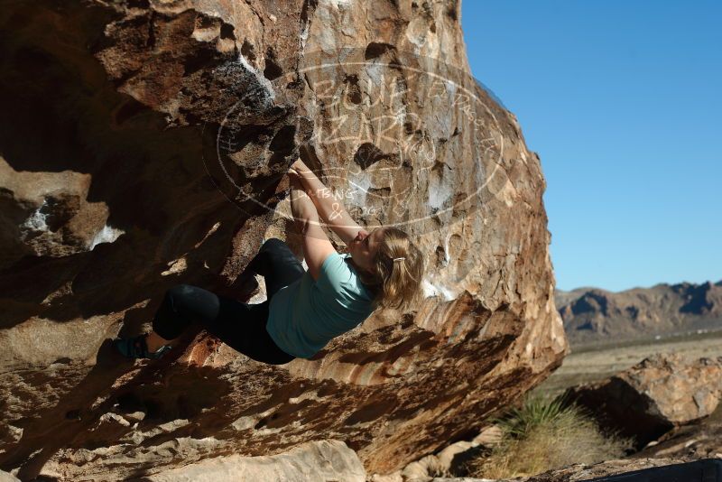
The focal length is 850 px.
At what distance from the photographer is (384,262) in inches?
181

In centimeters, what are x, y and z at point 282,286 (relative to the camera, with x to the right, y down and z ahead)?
(-50, 29, 536)

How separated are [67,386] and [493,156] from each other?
4673mm

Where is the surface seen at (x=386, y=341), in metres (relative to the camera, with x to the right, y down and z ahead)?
(0.23, 0.90, 7.68)

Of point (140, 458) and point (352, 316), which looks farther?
point (140, 458)

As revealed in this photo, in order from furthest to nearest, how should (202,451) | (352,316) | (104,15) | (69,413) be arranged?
(202,451)
(69,413)
(352,316)
(104,15)

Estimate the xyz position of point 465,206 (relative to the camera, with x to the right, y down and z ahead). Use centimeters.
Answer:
(97, -32, 799)

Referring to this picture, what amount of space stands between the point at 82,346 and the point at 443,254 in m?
3.55

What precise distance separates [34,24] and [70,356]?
221cm

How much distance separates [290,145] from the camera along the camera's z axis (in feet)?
16.3

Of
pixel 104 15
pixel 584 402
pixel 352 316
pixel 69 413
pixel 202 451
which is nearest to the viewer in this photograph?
pixel 104 15

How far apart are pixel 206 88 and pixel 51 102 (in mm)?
750

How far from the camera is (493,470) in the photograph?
11.5m

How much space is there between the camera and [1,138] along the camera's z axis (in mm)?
4094

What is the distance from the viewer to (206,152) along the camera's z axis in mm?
4672

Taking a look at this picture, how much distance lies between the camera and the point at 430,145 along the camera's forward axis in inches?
287

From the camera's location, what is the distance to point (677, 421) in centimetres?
1252

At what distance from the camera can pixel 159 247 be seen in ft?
16.6

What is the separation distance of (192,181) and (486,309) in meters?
4.46

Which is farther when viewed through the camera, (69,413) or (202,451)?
(202,451)

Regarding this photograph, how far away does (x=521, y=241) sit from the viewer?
29.3 feet

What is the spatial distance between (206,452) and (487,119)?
4.19 metres
